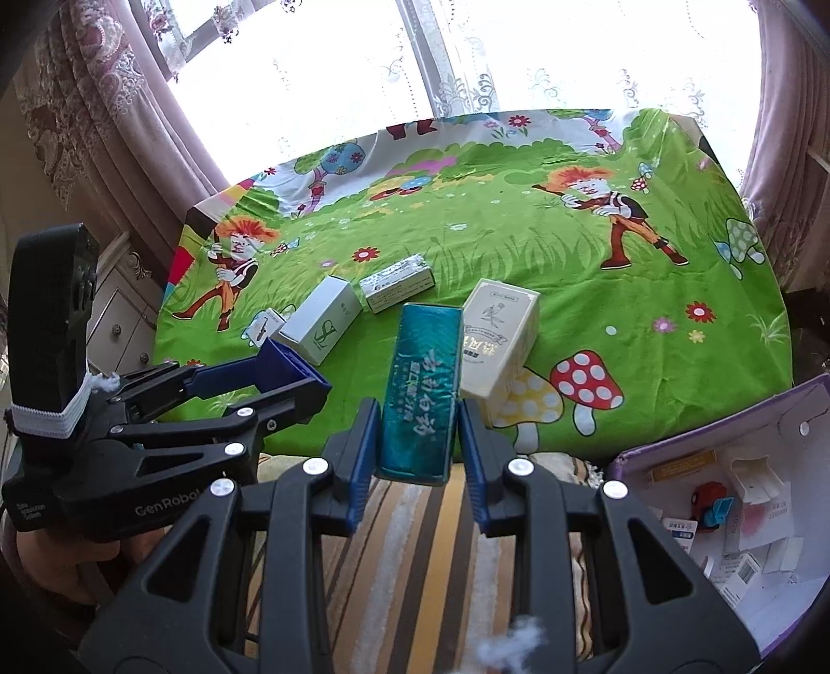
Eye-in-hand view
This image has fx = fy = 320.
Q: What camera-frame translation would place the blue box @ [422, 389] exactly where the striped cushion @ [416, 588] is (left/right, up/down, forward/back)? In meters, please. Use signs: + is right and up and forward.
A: (-0.002, -0.092, -0.007)
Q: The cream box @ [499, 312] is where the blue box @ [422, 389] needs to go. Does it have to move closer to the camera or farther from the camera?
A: farther
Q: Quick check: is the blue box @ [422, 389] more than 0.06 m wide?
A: no
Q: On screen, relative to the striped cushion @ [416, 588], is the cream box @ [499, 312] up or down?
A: up
